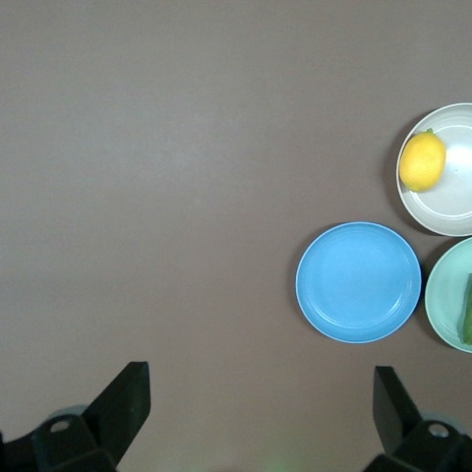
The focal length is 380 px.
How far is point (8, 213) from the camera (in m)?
0.622
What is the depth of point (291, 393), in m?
0.662
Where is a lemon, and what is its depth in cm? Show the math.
Pixel: (422, 164)
Opposite edges: (403, 181), (442, 142)
Apparent span = sqrt((442 - 403)**2 + (181 - 142)**2) = 55 px
Actual span ~ 7.5 cm
Depth = focal length * actual span / apparent span = 380 * 7.5 / 55 = 51.8 cm
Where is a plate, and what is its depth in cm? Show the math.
Pixel: (358, 274)
Opposite edges: (296, 282), (420, 282)
Apparent span = 420 - 296 = 124 px
Actual span ~ 19.7 cm
Depth = focal length * actual span / apparent span = 380 * 19.7 / 124 = 60.4 cm
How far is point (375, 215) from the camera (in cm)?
61.2
